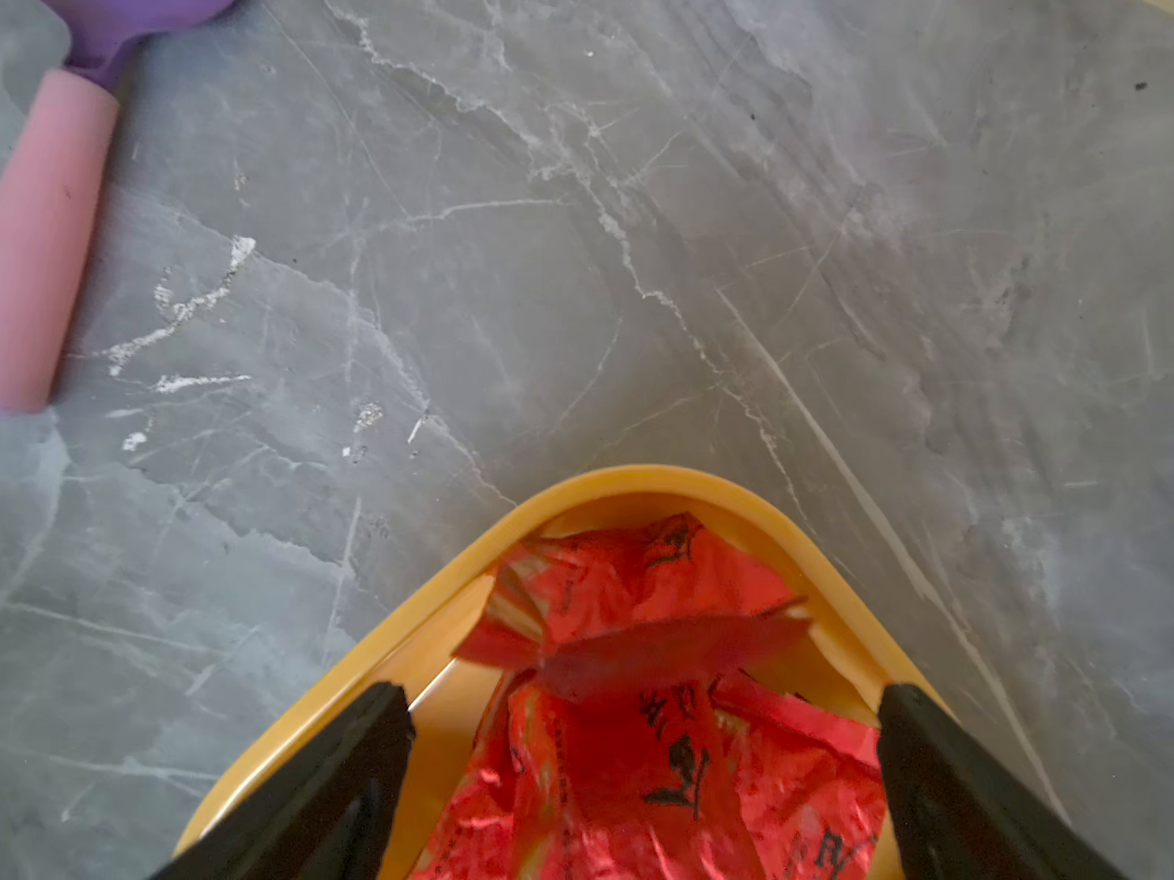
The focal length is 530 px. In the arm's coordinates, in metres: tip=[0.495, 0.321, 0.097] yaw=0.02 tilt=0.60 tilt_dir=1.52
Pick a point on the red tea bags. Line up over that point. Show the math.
Red tea bags: at (648, 752)
Where the gripper would land: (626, 605)
Offset right in the image ≈ 0.004 m
Offset up in the image ≈ -0.018 m
Image right, in the arm's axes = (cos(yaw), sin(yaw)) = (cos(0.02), sin(0.02)) = (1.000, 0.020)
Image up, in the arm's axes = (-sin(yaw), cos(yaw)) = (-0.020, 1.000)
Move = offset right · image right + offset up · image up = 0.004 · (1.000, 0.020) + (-0.018) · (-0.020, 1.000) = (0.004, -0.018) m
New position = tip + move = (0.495, 0.321) + (0.004, -0.018) = (0.499, 0.303) m
Distance to move = √(0.004² + (-0.018)²) = 0.018 m
Lined up already (within 0.02 m)? 0.018 < 0.02, so yes
